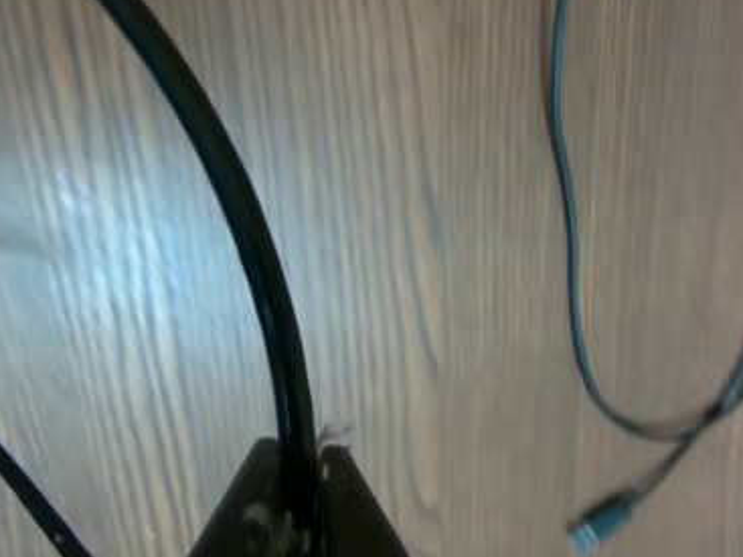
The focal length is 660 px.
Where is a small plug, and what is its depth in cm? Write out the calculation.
Location: (602, 521)
Edge pixels: (574, 545), (633, 493)
Size in the image = √((633 − 574)² + (545 − 493)²) = 79 px
True size ≈ 4.8 cm
Depth = focal length × true size ÷ size in the image = 660 × 4.8 ÷ 79 = 40.1 cm
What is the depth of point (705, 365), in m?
0.385
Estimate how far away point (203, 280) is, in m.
0.264
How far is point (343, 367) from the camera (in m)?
0.300
